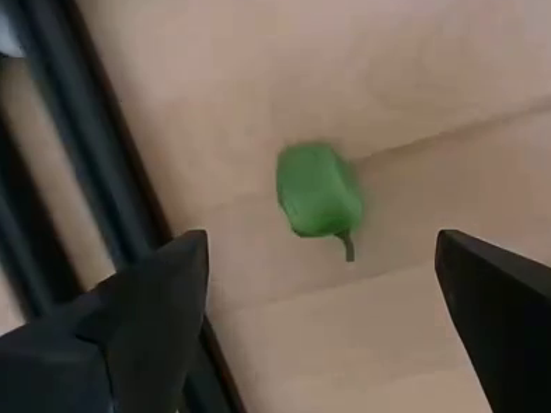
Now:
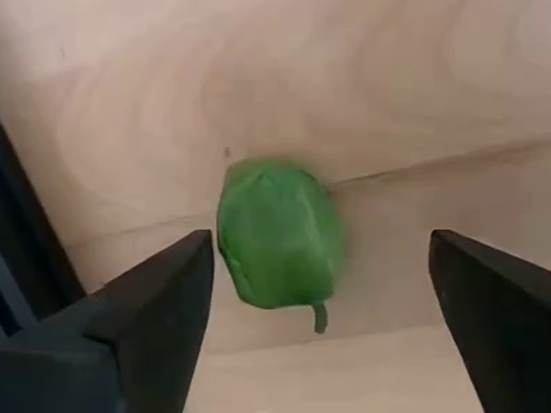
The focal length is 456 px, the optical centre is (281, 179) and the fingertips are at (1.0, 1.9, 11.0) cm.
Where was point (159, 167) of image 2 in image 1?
[237, 157]
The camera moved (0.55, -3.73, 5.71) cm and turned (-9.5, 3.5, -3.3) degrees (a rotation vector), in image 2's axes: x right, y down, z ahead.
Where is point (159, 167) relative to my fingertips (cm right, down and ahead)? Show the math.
Match in image 1: (237, 157)
Lens distortion: small
Corrected for the turn = (237, 157) rotated by (9.5, -3.5, 3.3) degrees = (211, 76)
Disparity in y = 76 - 167 = -91 px
Pixels from centre = 76 - 179 = -103 px
Depth = (focal length · move down - pixels from centre · move ahead) / disparity = (456 · (-3.73) - (-103) · 5.71) / (-91) = (-1700.88 - (-588.13)) / (-91) = -1112.75 / (-91) = 12.2 cm
Right of the camera = (x - centre x) · depth / focal length = (159 - 281) · 12.2 / 456 = -3.3 cm
Down from the camera = (y - centre y) · depth / focal length = (167 - 179) · 12.2 / 456 = -0.3 cm
Offset = (right, down, depth) - fingertips = (-3.3, -0.3, 12.2) - (1.0, 1.9, 11.0) = (-4.3, -2.2, 1.2) cm
If I closed now, would that point be between the fingertips? no
